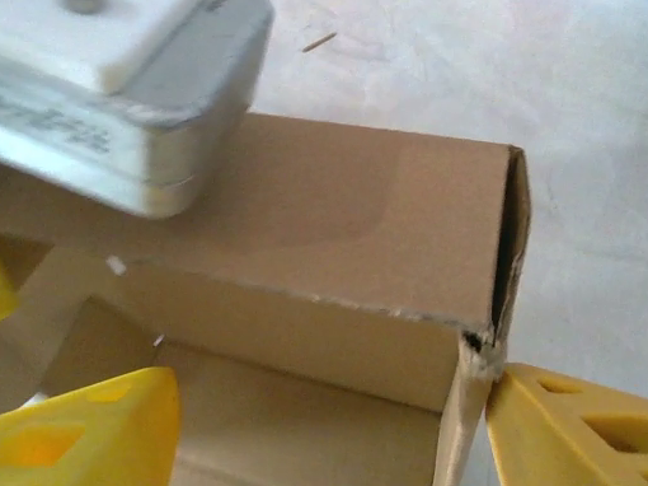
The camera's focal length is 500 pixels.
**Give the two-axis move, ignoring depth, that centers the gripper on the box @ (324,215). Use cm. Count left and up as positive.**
0.1, 2.7

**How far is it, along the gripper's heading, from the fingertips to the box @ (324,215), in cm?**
2.0

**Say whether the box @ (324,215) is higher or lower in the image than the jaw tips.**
higher

